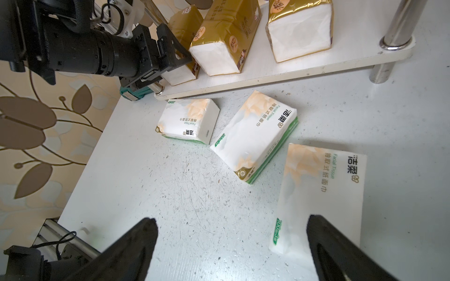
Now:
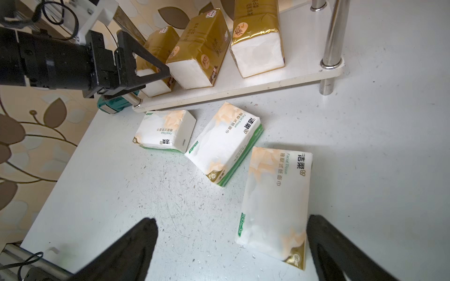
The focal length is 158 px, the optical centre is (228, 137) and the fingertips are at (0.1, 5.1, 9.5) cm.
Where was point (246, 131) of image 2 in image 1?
[280, 125]
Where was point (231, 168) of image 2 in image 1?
[261, 165]
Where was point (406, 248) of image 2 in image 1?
out of view
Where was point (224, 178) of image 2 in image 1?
[253, 176]
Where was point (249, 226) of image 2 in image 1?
[286, 234]
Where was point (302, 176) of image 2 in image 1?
[354, 182]
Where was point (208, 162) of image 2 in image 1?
[236, 158]
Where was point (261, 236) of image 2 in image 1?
[302, 247]
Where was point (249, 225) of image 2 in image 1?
[286, 233]
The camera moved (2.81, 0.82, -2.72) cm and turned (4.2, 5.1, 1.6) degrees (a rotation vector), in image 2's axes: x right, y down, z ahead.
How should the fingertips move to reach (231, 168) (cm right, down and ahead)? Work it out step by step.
Match in image 1: (261, 165)
Lens distortion: small
Corrected for the turn = (261, 165) rotated by (-4.2, -5.1, -1.6) degrees = (248, 176)
Disparity in x = 248 - 231 = 17 px
Pixels from centre = 248 - 228 = 20 px
Depth = (focal length * move right - pixels from centre * move ahead) / disparity = (158 * 2.81 - 20 * (-2.72)) / 17 = (443.98 - (-54.4)) / 17 = 498.38 / 17 = 29.3 cm
Right of the camera: about 0.7 cm
Down from the camera: about 5.4 cm
Offset = (right, down, depth) - fingertips = (0.7, 5.4, 29.3) - (0.1, 5.1, 9.5) = (0.6, 0.3, 19.8) cm
Between the fingers? no
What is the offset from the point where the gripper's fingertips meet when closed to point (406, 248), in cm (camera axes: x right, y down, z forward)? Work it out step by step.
Match in image 1: out of view, so can't triangulate
Depth: about 19.1 cm
Right of the camera: about 21.6 cm
Down from the camera: about 12.6 cm
Offset = (right, down, depth) - fingertips = (21.6, 12.6, 19.1) - (0.1, 5.1, 9.5) = (21.5, 7.5, 9.6) cm
Between the fingers? no
